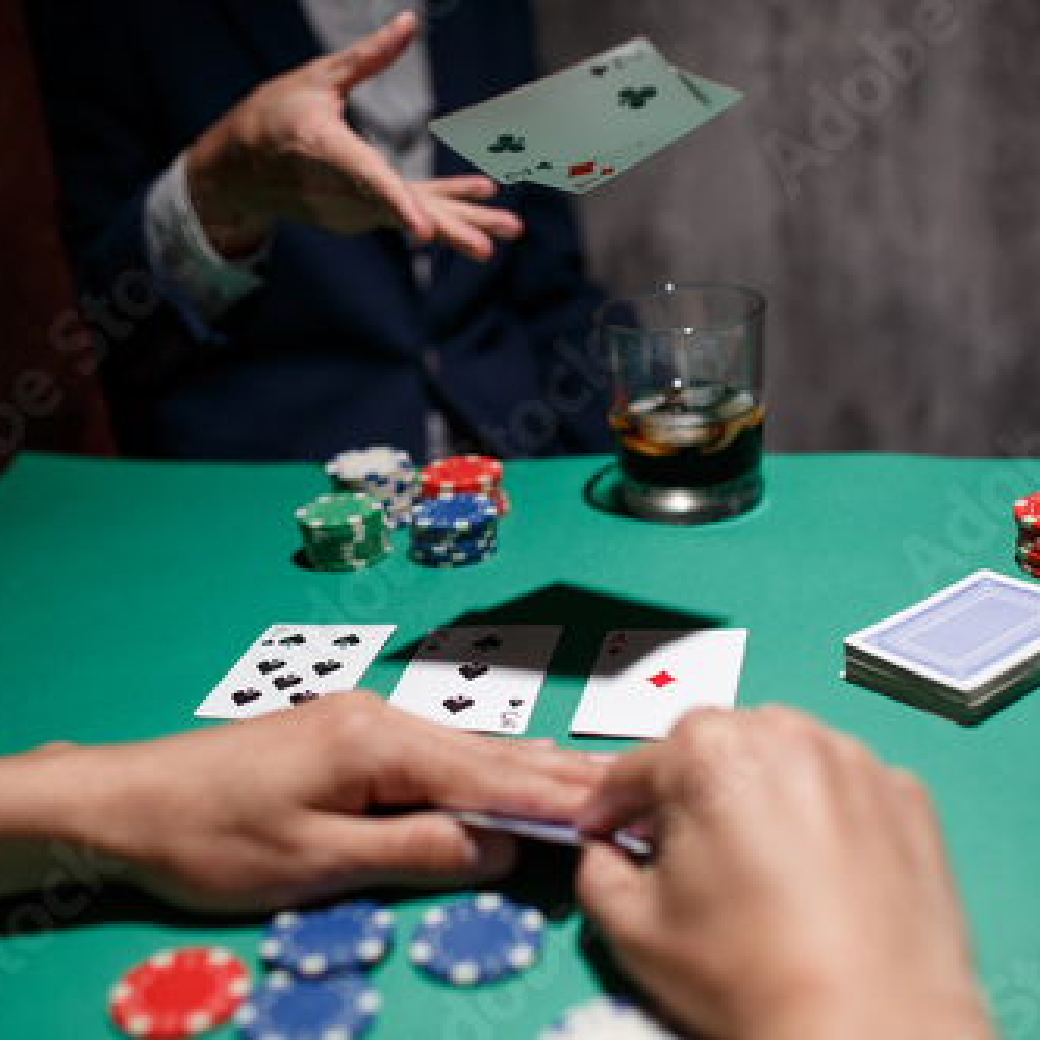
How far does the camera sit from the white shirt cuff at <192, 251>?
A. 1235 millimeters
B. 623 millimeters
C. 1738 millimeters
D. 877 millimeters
D
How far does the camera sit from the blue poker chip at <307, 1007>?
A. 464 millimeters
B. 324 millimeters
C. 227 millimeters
A
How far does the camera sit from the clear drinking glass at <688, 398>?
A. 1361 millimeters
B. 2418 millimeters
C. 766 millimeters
C
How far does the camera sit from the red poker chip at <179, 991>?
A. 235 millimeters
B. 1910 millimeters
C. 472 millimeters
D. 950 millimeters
C
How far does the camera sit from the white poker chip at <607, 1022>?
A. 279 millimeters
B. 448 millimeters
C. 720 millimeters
B
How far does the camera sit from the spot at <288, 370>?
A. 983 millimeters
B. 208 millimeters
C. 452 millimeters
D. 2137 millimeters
A
